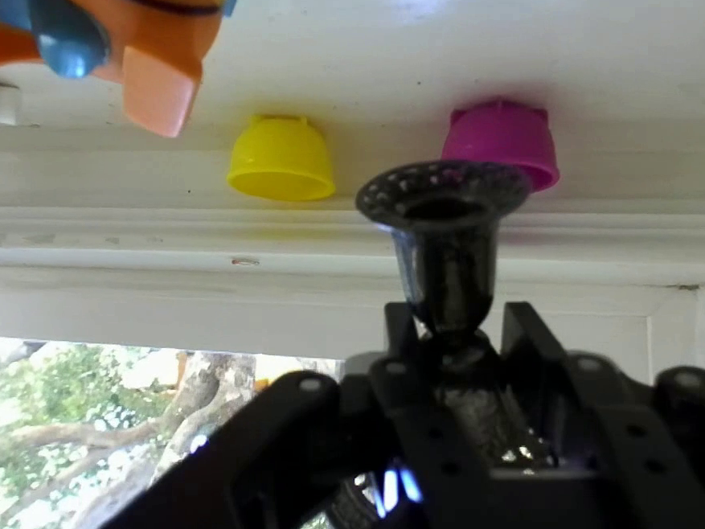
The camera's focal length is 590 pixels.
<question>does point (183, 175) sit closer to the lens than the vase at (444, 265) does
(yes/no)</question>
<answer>no</answer>
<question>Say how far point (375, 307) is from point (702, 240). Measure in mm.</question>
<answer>Around 195 mm.</answer>
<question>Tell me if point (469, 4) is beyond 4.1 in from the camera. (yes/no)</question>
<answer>yes</answer>
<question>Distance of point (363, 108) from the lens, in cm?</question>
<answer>Depth: 30.6 cm.</answer>
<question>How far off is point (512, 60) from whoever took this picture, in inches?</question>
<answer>Roughly 9.7 in.</answer>
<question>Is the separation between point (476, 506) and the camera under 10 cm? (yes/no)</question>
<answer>yes</answer>
